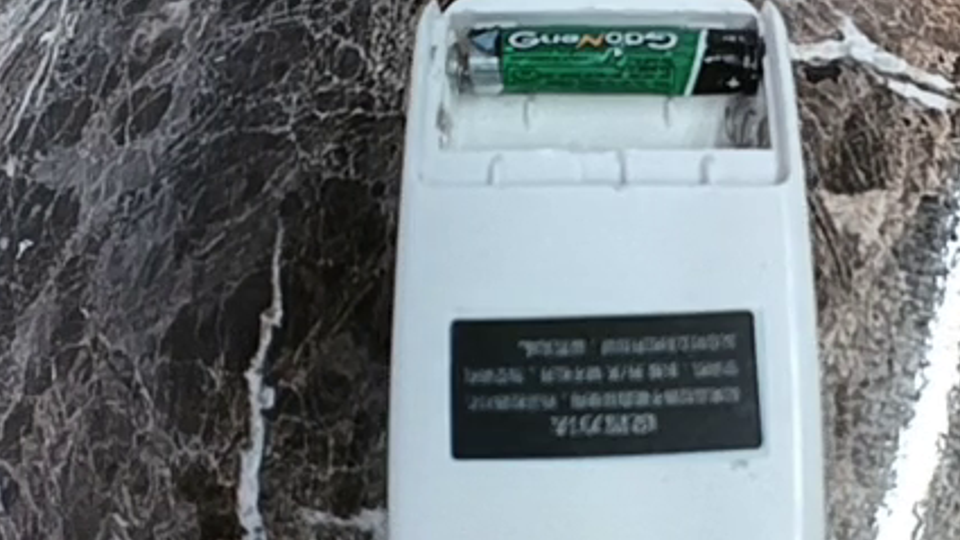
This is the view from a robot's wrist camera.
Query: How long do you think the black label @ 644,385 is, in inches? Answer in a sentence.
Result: Taking its longest dimension, the black label @ 644,385 measures about 1.4 in.
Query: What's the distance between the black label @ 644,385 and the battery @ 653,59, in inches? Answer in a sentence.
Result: distance from the black label @ 644,385 to the battery @ 653,59 is roughly 1.9 in
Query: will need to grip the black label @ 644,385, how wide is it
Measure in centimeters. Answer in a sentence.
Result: The span of the black label @ 644,385 from edge to edge is 1.6 cm.
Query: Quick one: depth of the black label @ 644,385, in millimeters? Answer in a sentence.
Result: Relative to the camera, the black label @ 644,385 sits at a depth of 91 mm.
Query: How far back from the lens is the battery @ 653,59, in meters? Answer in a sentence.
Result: The z-distance from the camera to the battery @ 653,59 is 0.110 m.
